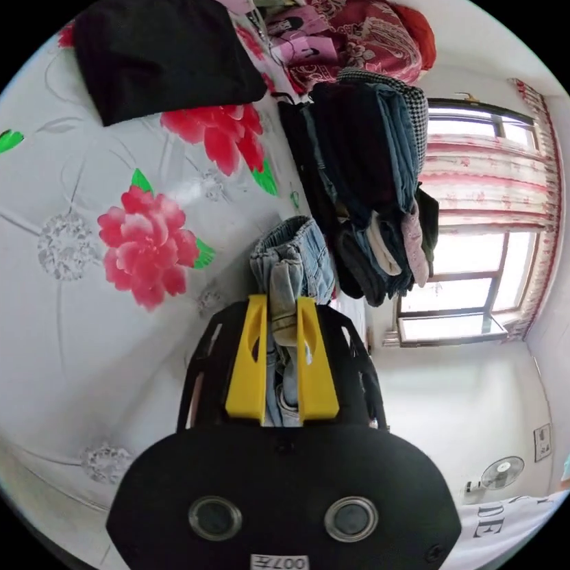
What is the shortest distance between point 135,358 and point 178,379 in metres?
0.04

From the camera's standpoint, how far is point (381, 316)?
204.7 cm

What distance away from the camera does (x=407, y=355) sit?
2038mm

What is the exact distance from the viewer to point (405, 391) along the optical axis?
1.74 metres

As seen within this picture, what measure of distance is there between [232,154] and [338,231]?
0.42 metres

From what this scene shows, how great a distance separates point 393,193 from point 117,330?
513mm

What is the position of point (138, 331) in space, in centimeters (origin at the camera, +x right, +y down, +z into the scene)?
(-8.5, 2.5, 9.0)

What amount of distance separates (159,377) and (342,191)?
46.3cm

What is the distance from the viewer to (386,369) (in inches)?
79.65

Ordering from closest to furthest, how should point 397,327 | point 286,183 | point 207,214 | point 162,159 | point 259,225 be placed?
point 162,159 < point 207,214 < point 259,225 < point 286,183 < point 397,327

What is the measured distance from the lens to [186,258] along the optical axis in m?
0.13

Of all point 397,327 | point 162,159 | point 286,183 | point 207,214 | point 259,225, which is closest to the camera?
point 162,159

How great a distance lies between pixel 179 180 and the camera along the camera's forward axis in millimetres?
123

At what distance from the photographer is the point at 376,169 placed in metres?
0.35

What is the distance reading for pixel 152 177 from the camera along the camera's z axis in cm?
10.1

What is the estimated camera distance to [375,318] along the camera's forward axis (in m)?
2.06

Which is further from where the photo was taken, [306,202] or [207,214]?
[306,202]

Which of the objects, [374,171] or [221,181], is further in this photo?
[374,171]

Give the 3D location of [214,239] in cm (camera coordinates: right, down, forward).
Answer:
(-6.0, -3.9, 15.6)

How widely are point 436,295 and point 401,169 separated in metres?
2.51

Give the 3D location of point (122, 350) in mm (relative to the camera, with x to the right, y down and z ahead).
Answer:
(-89, 34, 79)

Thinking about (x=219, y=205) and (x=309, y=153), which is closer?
(x=219, y=205)
